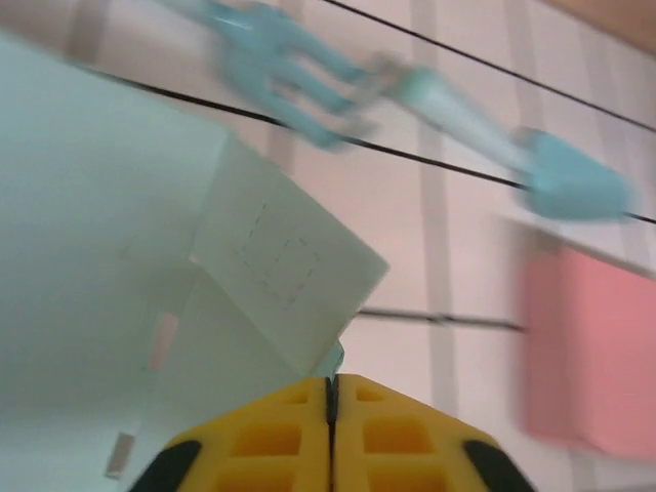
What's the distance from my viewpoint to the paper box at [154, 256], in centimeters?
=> 17.7 cm
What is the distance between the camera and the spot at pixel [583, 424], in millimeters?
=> 196 mm
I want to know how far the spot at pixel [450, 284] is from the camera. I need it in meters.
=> 0.240 m
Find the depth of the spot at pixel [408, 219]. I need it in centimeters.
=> 24.0 cm
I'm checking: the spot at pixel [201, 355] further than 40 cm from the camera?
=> Nope
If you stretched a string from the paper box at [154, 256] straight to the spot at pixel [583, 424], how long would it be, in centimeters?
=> 21.8 cm
